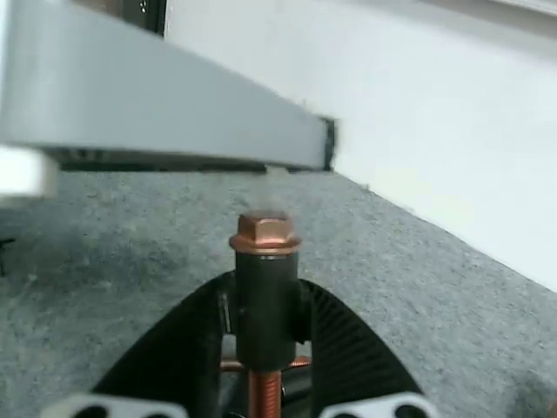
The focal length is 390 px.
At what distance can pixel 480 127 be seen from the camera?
414mm

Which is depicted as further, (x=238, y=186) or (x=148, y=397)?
(x=238, y=186)

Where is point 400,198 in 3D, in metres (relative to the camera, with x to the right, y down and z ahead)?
(0.140, -0.013, 0.489)

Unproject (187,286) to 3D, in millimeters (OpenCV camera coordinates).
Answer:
(-75, 57, 292)

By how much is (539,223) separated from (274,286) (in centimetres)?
39.7

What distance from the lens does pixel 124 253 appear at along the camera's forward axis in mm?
305

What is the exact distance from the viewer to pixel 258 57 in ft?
1.845

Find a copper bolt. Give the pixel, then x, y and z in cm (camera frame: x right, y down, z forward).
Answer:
(265,234), at (-0.6, 0.7, 10.6)

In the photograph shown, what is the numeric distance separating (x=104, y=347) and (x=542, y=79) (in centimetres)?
42.6

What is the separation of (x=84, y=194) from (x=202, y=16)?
381 mm

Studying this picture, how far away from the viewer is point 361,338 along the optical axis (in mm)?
93

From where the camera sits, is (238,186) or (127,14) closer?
(238,186)

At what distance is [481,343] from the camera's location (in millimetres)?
316

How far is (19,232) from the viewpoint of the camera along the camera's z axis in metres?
0.296

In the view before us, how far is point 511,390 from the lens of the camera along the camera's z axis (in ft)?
0.925

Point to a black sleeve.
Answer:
(263,272)

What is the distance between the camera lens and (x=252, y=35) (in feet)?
1.832

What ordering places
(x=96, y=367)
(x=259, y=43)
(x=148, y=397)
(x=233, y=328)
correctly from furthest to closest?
(x=259, y=43) > (x=96, y=367) > (x=233, y=328) > (x=148, y=397)

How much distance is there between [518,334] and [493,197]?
0.151 meters
